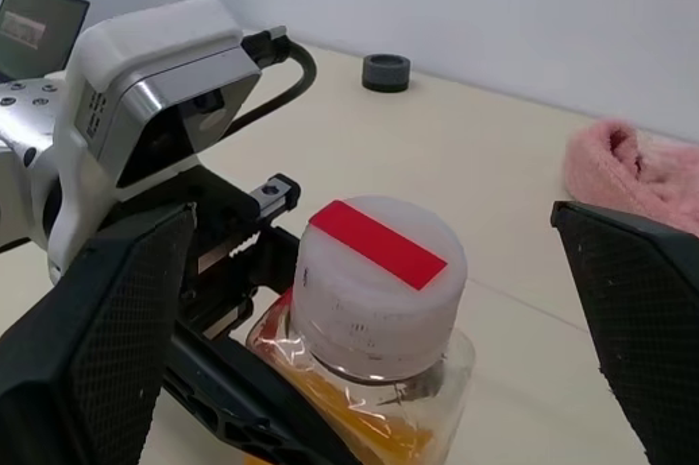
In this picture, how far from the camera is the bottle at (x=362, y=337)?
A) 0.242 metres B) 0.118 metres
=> B
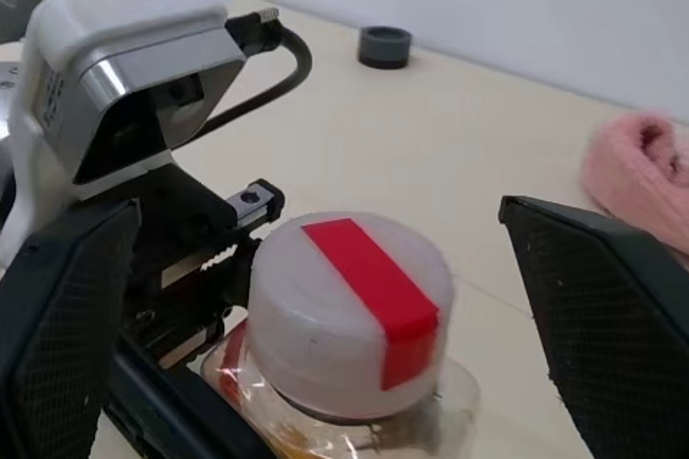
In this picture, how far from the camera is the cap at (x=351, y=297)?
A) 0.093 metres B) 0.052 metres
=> A
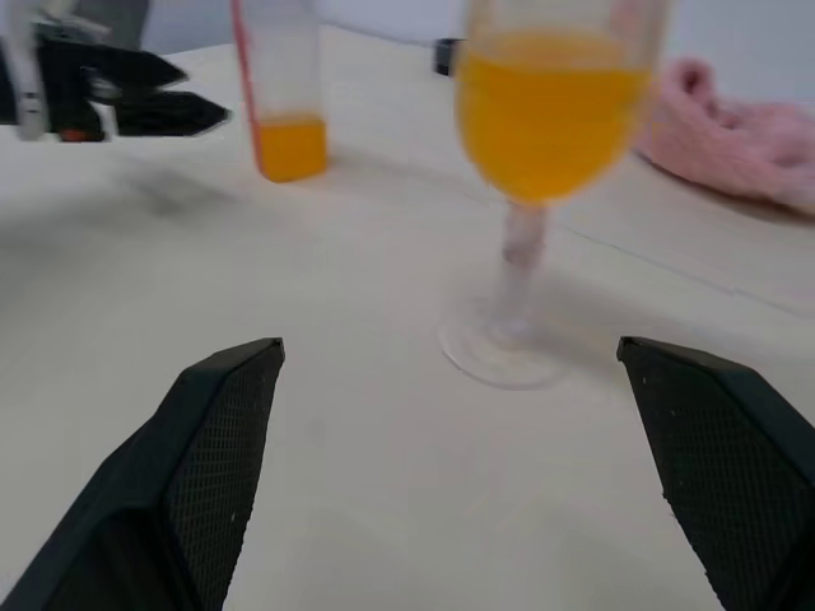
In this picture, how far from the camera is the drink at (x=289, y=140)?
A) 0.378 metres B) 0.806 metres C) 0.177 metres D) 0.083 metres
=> A
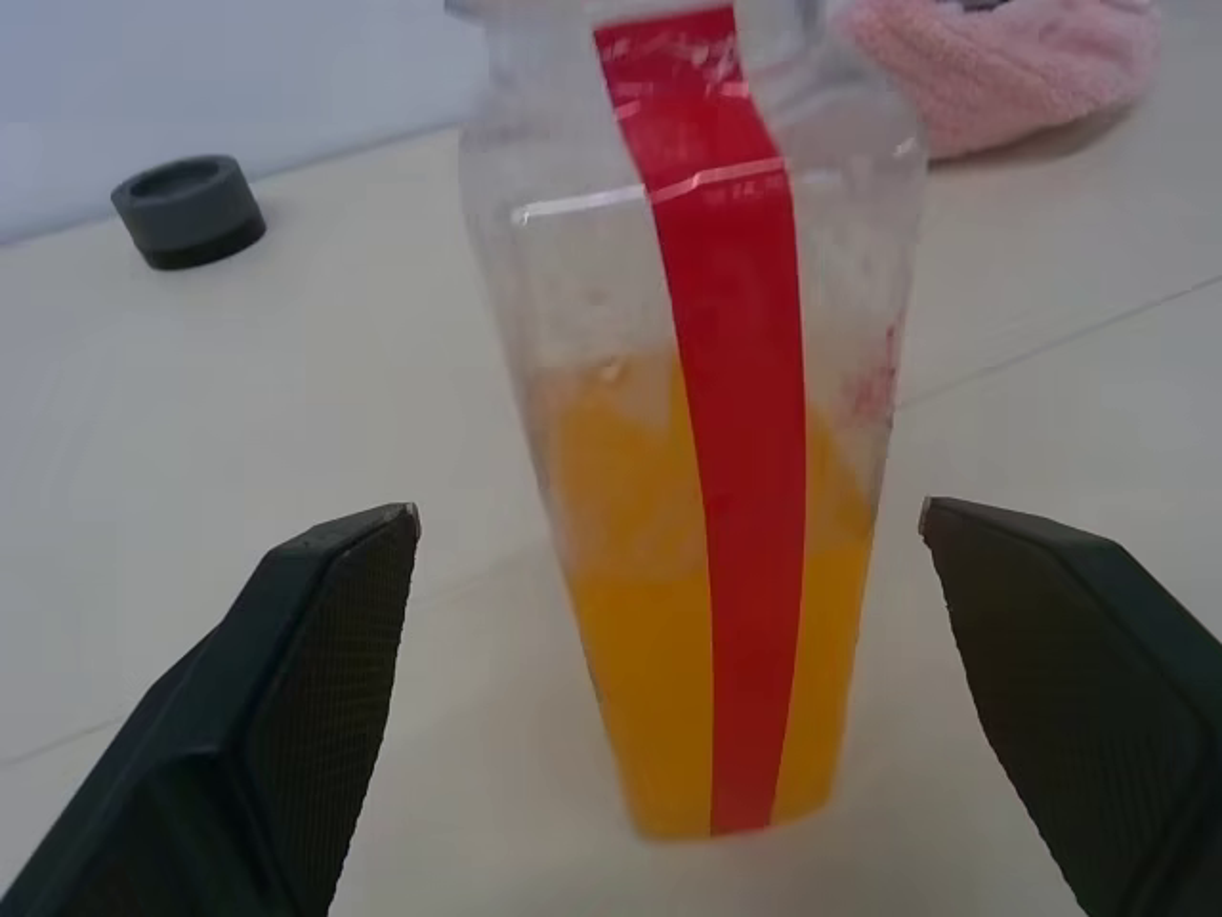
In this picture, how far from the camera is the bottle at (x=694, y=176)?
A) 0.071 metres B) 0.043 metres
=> A
